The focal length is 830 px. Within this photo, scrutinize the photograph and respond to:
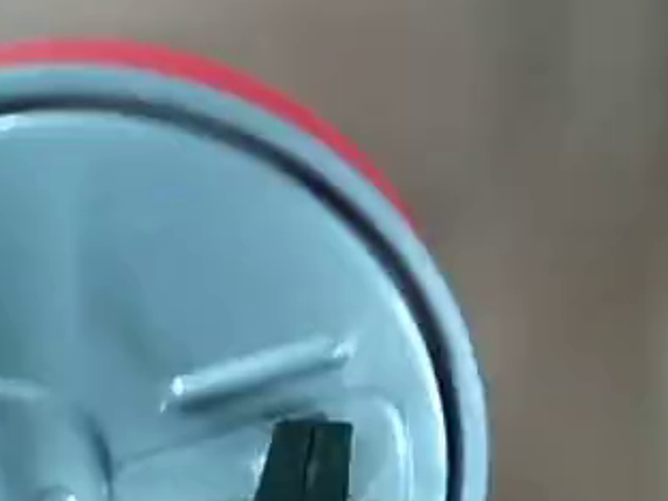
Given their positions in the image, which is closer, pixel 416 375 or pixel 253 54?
pixel 416 375

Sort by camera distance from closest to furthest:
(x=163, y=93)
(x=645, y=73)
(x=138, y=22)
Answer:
1. (x=163, y=93)
2. (x=138, y=22)
3. (x=645, y=73)

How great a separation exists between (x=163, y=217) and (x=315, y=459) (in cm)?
5.6

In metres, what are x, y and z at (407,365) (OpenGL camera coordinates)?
(0.015, -0.023, -0.168)

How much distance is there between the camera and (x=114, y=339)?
0.17 metres

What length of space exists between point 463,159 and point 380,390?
221mm

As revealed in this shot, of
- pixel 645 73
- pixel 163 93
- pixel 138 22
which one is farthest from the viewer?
pixel 645 73

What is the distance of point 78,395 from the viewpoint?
0.559ft

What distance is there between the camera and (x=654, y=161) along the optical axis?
15.31 inches

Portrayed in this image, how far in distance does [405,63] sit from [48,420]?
24.0cm

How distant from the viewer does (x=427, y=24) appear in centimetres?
35.9

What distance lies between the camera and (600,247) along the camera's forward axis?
392 millimetres

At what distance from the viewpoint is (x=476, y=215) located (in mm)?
379

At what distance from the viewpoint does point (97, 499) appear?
0.17 m

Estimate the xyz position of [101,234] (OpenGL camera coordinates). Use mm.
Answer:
(-45, 3, -163)

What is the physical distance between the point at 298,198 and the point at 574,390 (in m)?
0.28

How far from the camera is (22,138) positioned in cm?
15.5

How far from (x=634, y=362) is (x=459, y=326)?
0.27m

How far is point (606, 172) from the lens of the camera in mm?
386

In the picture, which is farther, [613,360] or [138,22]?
[613,360]

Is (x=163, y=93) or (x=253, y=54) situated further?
(x=253, y=54)

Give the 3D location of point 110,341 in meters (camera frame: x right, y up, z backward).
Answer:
(-0.044, -0.018, -0.168)

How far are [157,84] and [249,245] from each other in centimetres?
3.5
